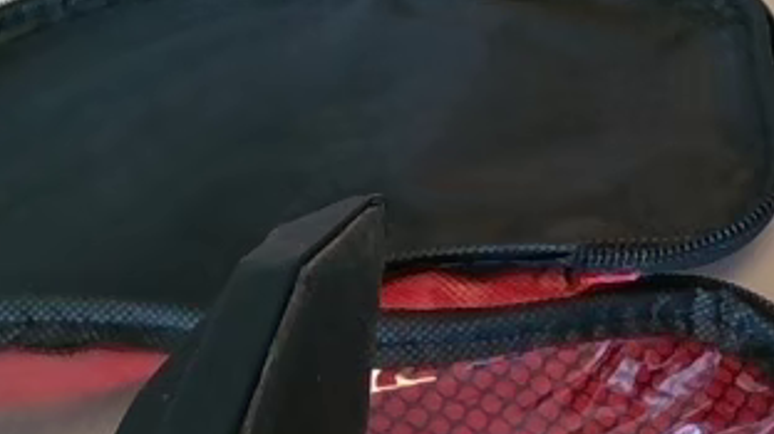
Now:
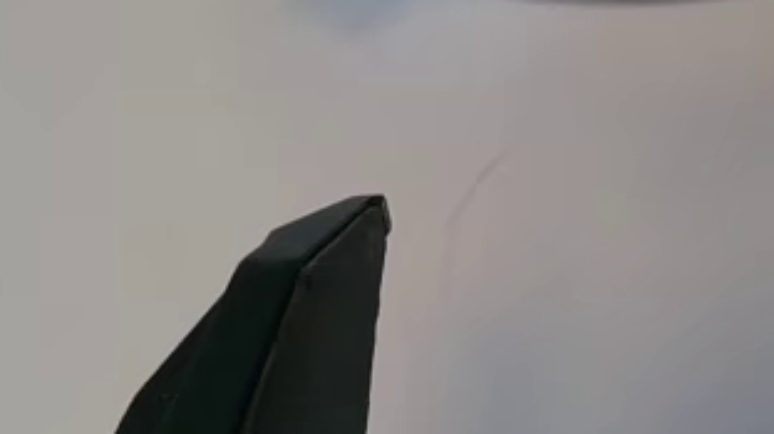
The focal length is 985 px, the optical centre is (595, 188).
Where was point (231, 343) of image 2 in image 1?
on the gripper
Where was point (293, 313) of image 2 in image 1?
on the gripper
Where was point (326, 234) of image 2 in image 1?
on the gripper
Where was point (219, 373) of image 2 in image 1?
on the gripper
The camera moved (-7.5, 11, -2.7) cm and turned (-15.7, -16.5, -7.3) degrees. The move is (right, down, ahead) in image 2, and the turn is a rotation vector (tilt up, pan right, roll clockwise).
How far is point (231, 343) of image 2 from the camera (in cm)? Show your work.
In image 1: it moves with the camera, so can't triangulate
Estimated depth ≈ 8.8 cm
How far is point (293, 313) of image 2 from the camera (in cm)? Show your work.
In image 1: it moves with the camera, so can't triangulate
Estimated depth ≈ 9.3 cm
